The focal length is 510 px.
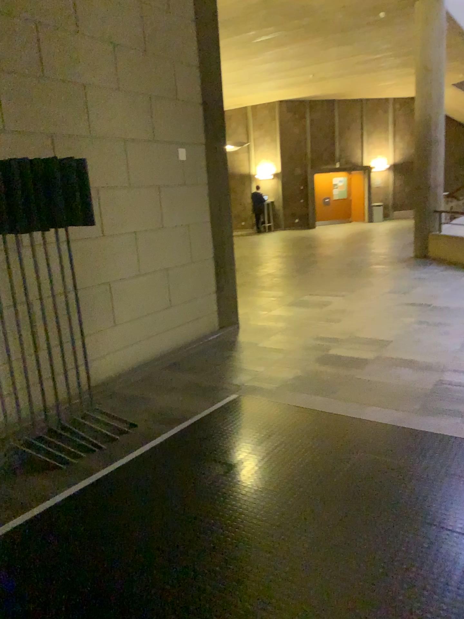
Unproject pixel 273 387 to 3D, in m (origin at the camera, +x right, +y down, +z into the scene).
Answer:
(0.33, 0.67, 4.07)

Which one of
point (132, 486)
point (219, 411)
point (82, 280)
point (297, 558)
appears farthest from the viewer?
point (82, 280)

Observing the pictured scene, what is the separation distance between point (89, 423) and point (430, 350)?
3015 mm

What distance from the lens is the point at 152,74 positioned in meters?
4.81

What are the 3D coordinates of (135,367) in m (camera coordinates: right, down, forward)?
(-0.88, 0.60, 4.73)

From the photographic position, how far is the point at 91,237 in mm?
4266

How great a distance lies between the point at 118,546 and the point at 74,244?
100 inches

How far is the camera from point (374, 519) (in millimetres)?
2266

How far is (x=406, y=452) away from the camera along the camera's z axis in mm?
2879

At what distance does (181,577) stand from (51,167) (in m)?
2.23

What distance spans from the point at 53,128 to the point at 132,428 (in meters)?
2.30

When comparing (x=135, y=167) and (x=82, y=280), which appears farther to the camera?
(x=135, y=167)

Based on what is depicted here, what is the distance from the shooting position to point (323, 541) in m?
2.13

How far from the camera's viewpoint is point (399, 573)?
193cm

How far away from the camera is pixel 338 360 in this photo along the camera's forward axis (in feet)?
15.0

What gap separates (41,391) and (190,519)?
151cm

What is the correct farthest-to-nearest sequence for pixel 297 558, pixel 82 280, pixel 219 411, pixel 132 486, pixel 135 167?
pixel 135 167 > pixel 82 280 > pixel 219 411 > pixel 132 486 > pixel 297 558

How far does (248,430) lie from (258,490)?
73 cm

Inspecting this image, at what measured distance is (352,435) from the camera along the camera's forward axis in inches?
123

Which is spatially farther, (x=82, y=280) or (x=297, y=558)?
(x=82, y=280)

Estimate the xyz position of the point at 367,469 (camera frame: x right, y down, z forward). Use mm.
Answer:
(719, 877, 2701)

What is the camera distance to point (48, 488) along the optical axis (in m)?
2.81

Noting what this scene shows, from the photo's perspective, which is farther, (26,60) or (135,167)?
(135,167)
